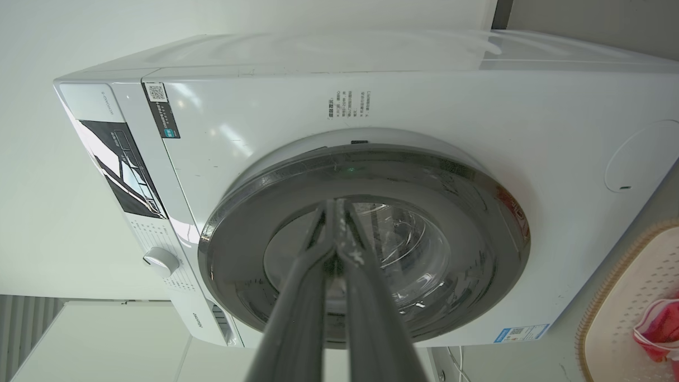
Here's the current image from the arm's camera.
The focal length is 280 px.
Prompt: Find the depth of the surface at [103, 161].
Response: 35.1cm

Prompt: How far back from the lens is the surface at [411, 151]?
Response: 28.7cm

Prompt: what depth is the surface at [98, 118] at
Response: 31.6cm

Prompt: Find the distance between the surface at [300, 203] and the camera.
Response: 34.4cm

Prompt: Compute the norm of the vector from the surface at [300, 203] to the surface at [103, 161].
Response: 27.1cm

